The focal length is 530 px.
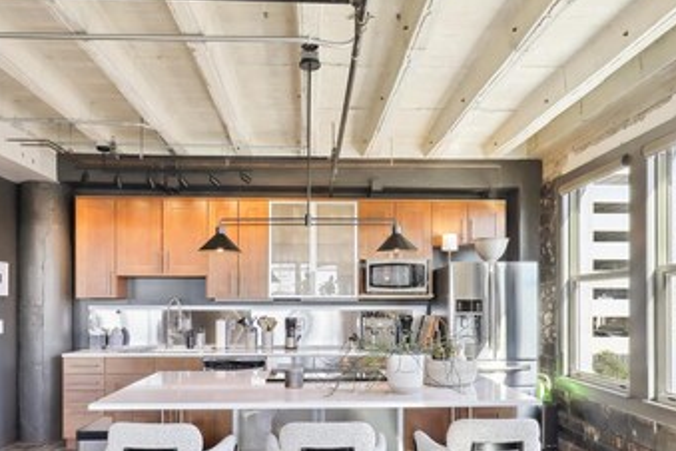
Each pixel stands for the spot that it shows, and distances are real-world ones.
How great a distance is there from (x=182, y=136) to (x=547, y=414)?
448cm

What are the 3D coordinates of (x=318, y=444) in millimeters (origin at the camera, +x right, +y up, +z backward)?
(-91, -1002, -2311)

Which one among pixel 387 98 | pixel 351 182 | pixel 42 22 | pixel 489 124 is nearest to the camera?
pixel 42 22

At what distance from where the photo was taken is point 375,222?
586cm

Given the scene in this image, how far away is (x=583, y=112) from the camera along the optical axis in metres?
4.66

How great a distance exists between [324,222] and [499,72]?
8.86 ft

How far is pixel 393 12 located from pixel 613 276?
9.31 feet

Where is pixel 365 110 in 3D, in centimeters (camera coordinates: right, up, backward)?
(23, 93, -471)

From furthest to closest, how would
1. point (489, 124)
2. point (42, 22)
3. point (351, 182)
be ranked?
point (351, 182) → point (489, 124) → point (42, 22)

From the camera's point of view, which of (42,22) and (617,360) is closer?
(42,22)

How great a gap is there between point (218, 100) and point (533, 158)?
3425 millimetres

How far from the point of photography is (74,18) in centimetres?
297

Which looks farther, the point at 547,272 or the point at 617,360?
the point at 547,272

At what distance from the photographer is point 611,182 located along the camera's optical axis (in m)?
4.80

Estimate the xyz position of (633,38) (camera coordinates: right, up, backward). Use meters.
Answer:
(1.63, 1.00, -3.16)

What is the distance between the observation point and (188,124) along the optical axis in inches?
203

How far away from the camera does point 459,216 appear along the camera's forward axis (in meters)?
5.89

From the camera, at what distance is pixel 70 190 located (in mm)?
5826

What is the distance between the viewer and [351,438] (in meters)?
2.32

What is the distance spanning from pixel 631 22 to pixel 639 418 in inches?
105

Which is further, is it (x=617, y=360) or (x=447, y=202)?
(x=447, y=202)

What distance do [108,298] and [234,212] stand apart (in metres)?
1.67

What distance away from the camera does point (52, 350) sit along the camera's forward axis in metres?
5.30
